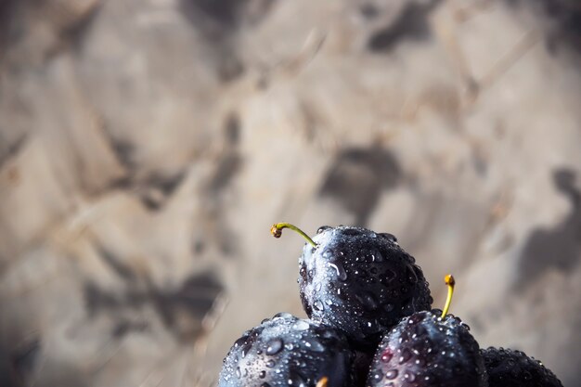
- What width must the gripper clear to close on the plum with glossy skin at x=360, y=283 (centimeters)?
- 4.2cm
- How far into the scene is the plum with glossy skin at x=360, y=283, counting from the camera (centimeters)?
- 32.8cm
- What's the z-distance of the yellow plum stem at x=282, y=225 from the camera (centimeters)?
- 35.3cm
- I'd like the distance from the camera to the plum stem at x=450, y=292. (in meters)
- 0.322m
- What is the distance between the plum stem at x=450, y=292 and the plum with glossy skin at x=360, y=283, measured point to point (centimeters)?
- 2.7cm
